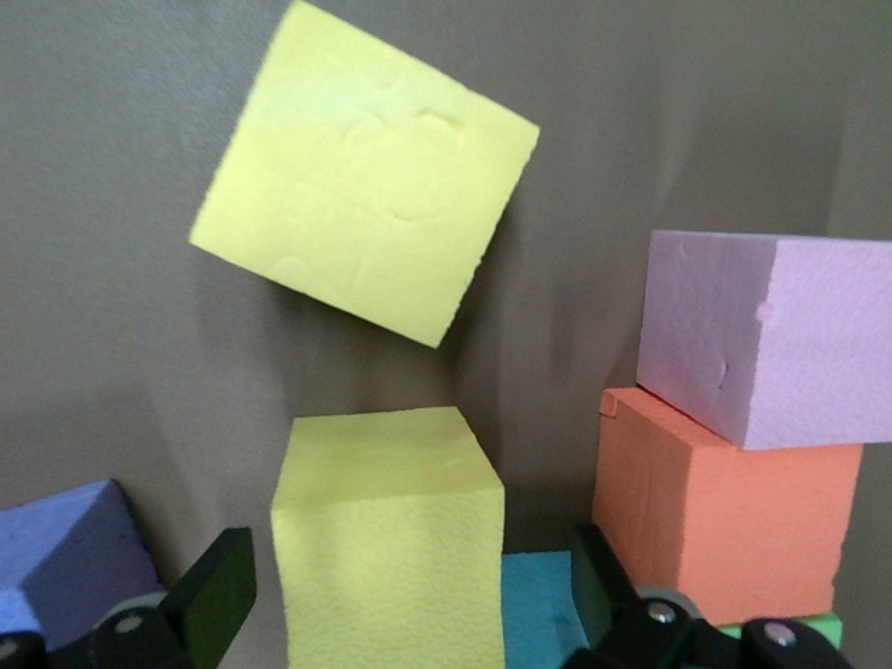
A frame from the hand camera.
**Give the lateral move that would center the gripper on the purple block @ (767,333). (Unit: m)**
right: 0.097 m

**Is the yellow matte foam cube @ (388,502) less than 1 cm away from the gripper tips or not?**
nope

